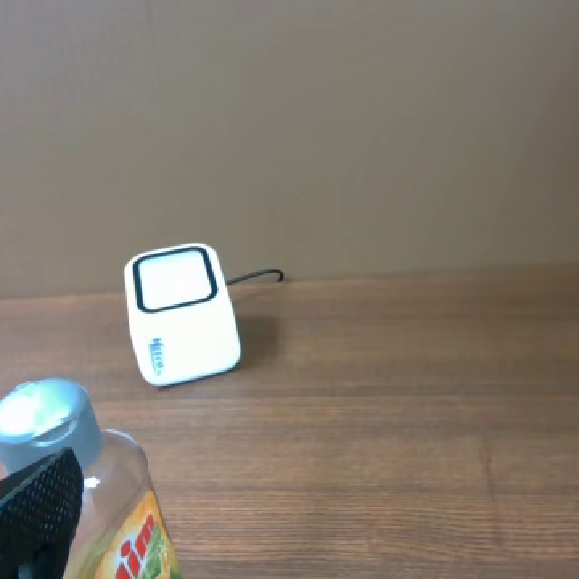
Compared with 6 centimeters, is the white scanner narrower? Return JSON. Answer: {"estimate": false}
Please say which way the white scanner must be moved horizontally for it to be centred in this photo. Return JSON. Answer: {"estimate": "right"}
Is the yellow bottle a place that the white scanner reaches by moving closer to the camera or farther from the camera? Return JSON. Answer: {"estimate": "closer"}
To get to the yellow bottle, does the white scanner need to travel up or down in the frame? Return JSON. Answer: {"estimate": "down"}
